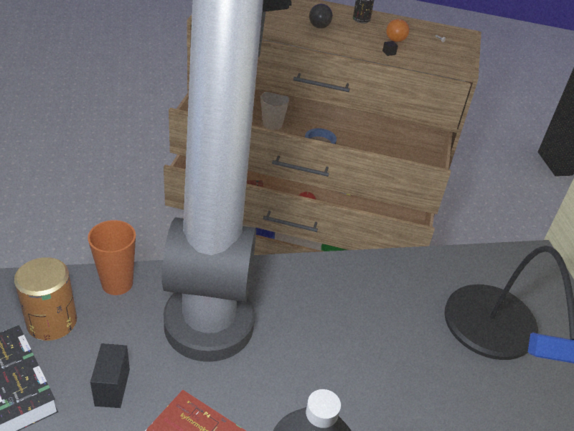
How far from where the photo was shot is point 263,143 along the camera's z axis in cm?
181.5

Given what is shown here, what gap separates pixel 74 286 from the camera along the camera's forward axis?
107.9cm

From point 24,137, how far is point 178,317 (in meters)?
1.992

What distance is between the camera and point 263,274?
3.733 ft

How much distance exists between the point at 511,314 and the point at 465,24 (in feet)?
10.372

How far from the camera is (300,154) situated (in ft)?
5.935

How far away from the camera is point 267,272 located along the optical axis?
1.141 m

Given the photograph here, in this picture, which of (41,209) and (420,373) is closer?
(420,373)

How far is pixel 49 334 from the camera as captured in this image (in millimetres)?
982

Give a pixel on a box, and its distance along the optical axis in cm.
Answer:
(110,376), 89.2 cm

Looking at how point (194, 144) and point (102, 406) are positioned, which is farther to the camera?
point (102, 406)

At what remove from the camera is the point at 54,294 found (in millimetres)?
936

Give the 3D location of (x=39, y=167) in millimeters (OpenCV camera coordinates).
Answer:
(-963, -185, 2583)

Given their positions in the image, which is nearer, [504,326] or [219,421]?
[219,421]

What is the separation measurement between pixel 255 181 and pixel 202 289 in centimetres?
115.8

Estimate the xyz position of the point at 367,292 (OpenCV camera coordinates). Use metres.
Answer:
(0.137, 0.130, 1.129)

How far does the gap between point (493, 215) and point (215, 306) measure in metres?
1.912

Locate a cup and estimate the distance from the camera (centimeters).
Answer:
(114, 261), 101.1 centimeters

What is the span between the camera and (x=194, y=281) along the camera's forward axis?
0.901 metres
